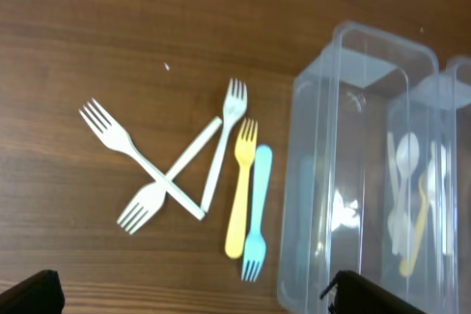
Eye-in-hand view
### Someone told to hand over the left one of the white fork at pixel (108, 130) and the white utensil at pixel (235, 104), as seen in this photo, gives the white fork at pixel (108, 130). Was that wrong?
no

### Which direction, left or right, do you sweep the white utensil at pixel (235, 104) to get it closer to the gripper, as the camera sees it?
left

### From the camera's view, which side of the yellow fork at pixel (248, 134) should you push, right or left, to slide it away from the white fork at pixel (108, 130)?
left

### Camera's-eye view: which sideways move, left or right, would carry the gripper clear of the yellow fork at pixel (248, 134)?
left

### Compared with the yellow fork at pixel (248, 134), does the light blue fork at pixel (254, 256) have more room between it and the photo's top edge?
yes

